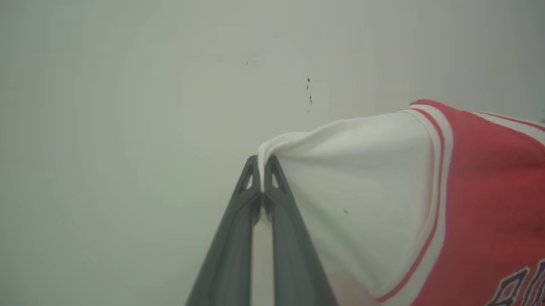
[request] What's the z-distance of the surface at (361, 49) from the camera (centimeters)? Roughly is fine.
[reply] 40
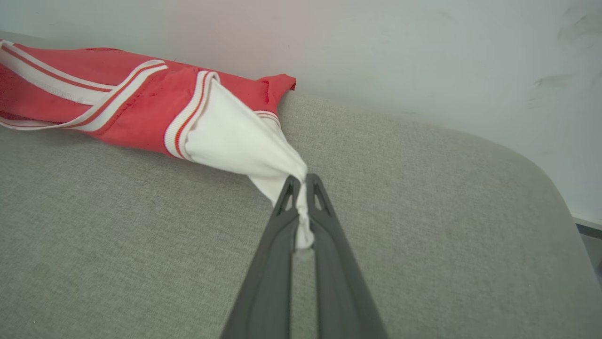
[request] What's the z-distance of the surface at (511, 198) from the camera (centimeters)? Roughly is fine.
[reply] 25
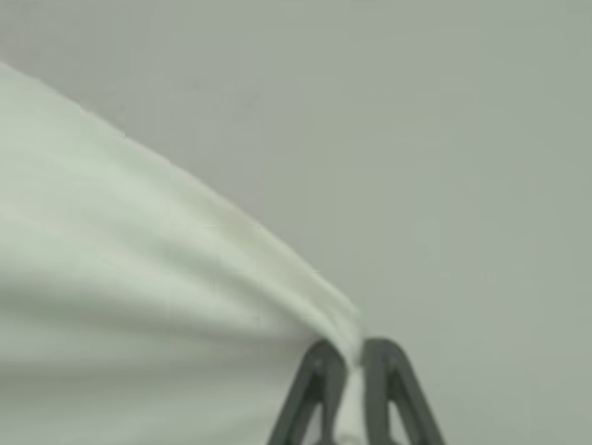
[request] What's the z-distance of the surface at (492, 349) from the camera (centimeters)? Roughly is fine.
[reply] 33
